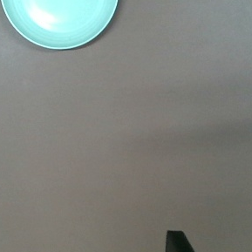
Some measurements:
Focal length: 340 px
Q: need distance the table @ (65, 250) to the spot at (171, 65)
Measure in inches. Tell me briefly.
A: Straight line: 16.1 inches.
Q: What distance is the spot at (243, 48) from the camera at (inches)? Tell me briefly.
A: 24.6 inches or so.
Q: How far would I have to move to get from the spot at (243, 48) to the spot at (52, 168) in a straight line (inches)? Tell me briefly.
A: About 16.1 inches, straight-line.
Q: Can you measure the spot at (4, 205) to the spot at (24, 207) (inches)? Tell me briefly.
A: Around 1.5 inches, point to point.
